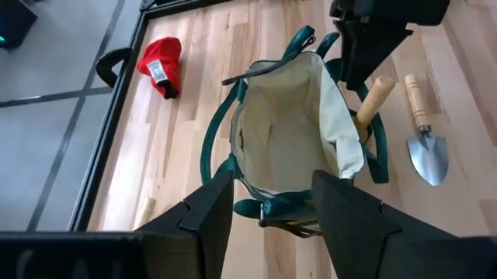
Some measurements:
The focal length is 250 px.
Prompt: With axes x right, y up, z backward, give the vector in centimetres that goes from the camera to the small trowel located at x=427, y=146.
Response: (24.8, -0.7, -34.8)

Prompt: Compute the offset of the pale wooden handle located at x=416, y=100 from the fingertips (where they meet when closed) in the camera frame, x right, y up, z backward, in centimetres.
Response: (24.2, 8.2, -26.7)

